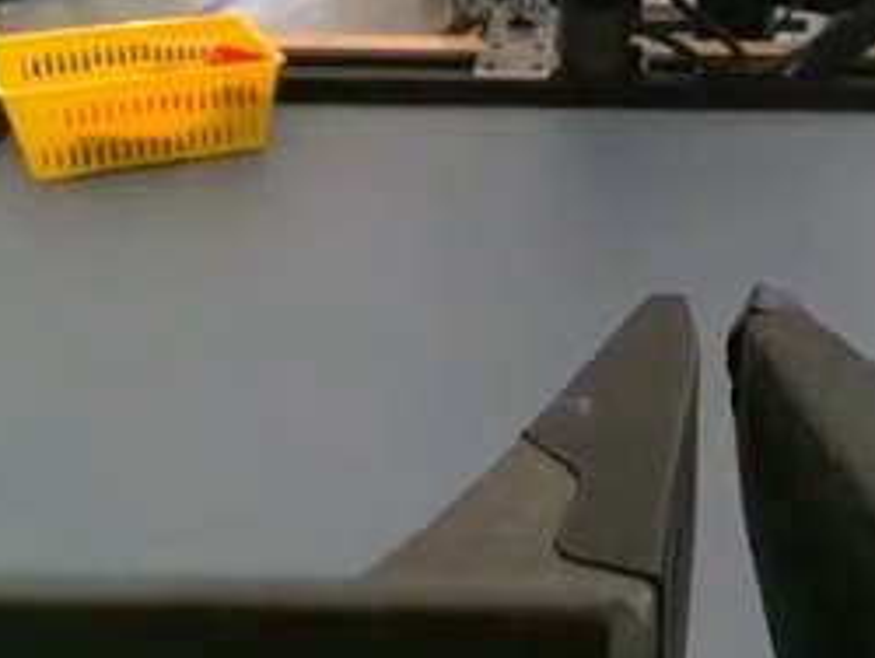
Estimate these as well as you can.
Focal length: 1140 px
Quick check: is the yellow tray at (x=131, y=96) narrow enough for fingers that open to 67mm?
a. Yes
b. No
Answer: b
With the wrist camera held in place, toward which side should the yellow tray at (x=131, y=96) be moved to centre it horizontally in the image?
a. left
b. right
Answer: b
